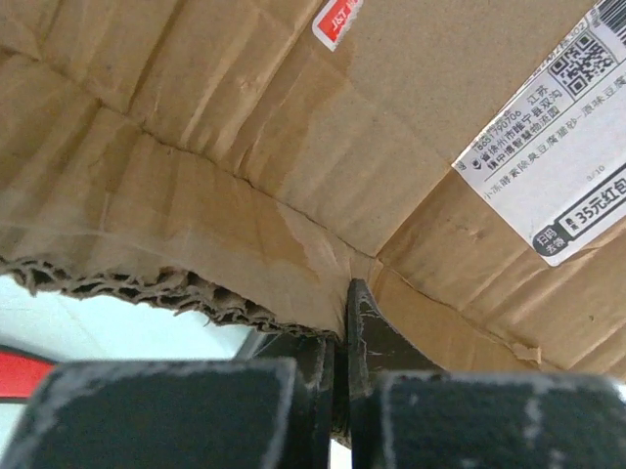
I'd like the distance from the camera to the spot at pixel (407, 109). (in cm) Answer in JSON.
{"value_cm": 14.1}
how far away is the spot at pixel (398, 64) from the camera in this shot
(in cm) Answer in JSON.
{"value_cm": 13.4}
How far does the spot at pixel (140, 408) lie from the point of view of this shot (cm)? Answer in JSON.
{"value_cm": 3.4}
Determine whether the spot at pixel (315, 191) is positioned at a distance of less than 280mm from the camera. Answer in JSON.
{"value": true}
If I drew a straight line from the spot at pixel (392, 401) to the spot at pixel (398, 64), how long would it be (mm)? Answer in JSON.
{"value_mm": 124}
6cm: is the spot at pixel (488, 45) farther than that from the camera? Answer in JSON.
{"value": true}
